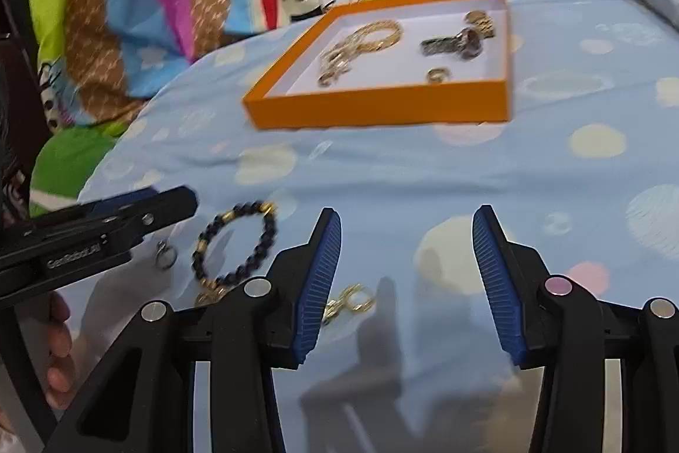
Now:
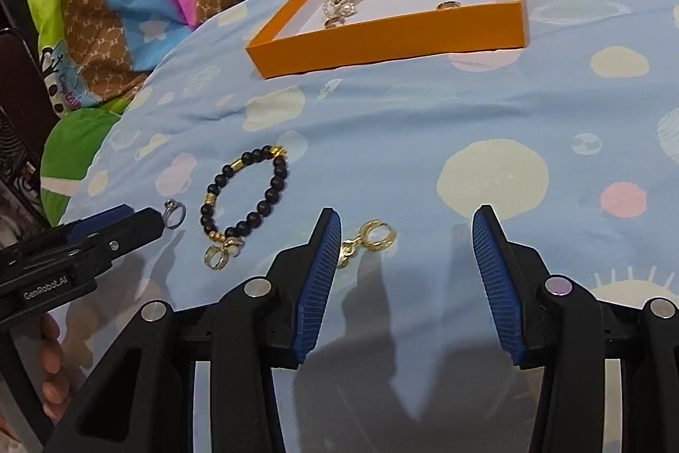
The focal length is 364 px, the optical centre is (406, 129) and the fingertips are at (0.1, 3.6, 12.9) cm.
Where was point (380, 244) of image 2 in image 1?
[360, 307]
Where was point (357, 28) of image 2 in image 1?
[349, 94]
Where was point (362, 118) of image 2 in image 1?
[350, 183]
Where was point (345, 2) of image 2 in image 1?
[340, 58]
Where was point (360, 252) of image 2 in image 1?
[341, 313]
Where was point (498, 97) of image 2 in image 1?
[479, 173]
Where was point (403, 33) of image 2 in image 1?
[393, 100]
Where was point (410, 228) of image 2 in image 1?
[389, 295]
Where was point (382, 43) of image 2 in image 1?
[373, 108]
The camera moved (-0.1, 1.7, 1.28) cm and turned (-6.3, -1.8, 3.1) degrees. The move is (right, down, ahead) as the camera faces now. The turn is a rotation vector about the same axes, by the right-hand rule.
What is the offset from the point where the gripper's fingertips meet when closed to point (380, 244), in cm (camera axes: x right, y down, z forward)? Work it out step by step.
In image 1: (360, 307)
Lens distortion: too large to triangulate
Depth ≈ 14.5 cm
Right of the camera ≈ -1.1 cm
Down from the camera ≈ 4.8 cm
Offset = (right, down, depth) − fingertips = (-1.1, 4.8, 14.5) − (0.1, 3.6, 12.9) = (-1.2, 1.2, 1.6) cm
Would closing now pinch that exact spot? maybe
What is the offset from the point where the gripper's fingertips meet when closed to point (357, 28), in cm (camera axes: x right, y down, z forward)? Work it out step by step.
In image 1: (349, 94)
Lens distortion: too large to triangulate
Depth ≈ 22.6 cm
Right of the camera ≈ -3.2 cm
Down from the camera ≈ -6.5 cm
Offset = (right, down, depth) − fingertips = (-3.2, -6.5, 22.6) − (0.1, 3.6, 12.9) = (-3.3, -10.1, 9.7) cm
Would closing now pinch that exact spot? no
